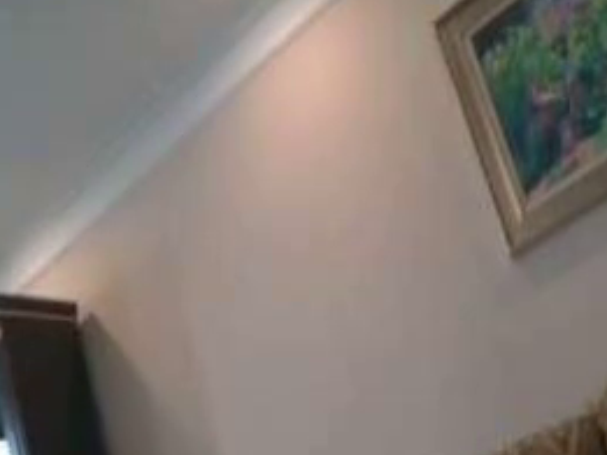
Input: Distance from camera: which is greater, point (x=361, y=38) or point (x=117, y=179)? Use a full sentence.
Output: Measured from the camera, the farther of point (x=361, y=38) and point (x=117, y=179) is point (x=117, y=179).
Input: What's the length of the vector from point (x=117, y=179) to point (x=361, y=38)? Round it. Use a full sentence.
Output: The real-world distance between point (x=117, y=179) and point (x=361, y=38) is approximately 1.2 m.
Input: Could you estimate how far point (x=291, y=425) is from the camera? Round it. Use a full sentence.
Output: Measured from the camera, point (x=291, y=425) is 2.7 m away.
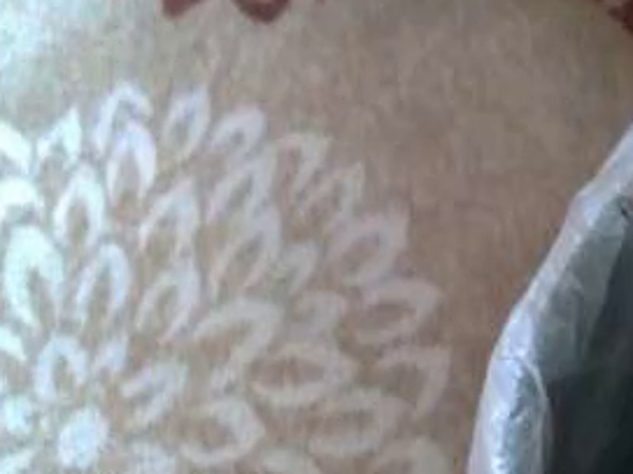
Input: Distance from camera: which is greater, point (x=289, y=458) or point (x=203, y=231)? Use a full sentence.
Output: Measured from the camera, the farther of point (x=289, y=458) and point (x=203, y=231) is point (x=203, y=231).
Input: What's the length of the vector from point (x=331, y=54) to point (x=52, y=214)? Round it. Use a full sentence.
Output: The real-world distance between point (x=331, y=54) and point (x=52, y=214) is approximately 0.2 m.
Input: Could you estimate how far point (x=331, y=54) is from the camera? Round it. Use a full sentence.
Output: Measured from the camera, point (x=331, y=54) is 0.6 m away.
